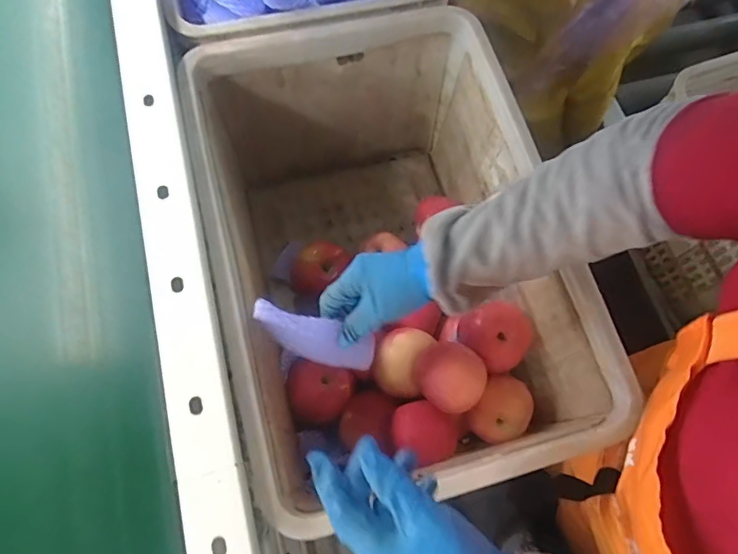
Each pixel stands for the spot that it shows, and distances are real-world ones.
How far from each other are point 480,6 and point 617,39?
0.32 m

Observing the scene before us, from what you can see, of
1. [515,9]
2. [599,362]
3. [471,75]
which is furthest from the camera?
[515,9]

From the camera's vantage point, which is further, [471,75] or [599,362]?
[471,75]

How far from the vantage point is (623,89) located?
3.806 ft

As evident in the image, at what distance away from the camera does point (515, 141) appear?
1.848 feet

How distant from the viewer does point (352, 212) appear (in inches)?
32.64

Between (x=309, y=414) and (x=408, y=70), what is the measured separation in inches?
19.07

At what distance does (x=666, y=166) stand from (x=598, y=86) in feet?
2.85

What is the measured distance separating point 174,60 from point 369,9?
24.2 centimetres

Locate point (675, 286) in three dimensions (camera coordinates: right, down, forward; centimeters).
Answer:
(55.8, 1.8, 90.2)

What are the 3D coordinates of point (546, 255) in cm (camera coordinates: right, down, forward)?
(15.4, -1.8, 43.3)

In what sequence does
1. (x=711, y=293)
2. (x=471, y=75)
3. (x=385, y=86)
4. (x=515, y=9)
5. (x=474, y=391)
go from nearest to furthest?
(x=474, y=391)
(x=471, y=75)
(x=385, y=86)
(x=711, y=293)
(x=515, y=9)

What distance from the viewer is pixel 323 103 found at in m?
0.70

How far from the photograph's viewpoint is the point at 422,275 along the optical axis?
1.525 feet

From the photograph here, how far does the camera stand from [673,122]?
335 mm

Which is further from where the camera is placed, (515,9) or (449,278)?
(515,9)

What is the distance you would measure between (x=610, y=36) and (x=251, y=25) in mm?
756

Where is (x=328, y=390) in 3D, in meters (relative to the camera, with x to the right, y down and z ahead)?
(-0.053, 0.149, 0.658)

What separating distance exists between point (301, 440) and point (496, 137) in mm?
455

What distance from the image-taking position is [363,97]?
70.4cm

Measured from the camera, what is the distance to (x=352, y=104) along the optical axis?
2.353 ft

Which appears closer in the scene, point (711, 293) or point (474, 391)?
point (474, 391)

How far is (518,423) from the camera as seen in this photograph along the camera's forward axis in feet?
1.89
